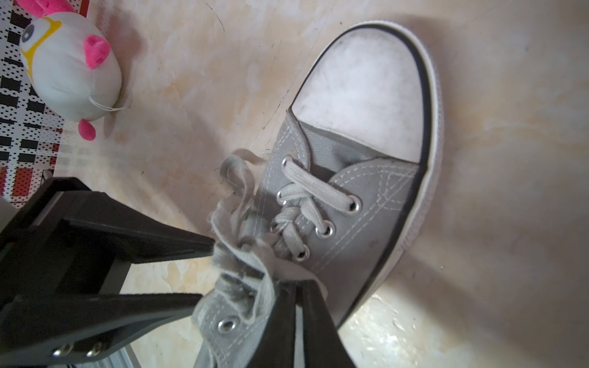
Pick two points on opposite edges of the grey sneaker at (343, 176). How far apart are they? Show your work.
True size ~ 15.3 cm
Opposite edges: (202, 334), (435, 75)
Size in the image = sqrt((435 - 202)**2 + (334 - 75)**2) = 348 px
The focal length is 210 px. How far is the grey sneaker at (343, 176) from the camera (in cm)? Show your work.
Distance = focal length * true size / size in the image = 210 * 15.3 / 348 = 9.2 cm
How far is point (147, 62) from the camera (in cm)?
27.4
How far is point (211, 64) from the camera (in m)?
0.209
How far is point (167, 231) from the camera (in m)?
0.138
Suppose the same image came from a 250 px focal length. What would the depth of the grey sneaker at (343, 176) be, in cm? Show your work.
Distance = focal length * true size / size in the image = 250 * 15.3 / 348 = 11.0 cm
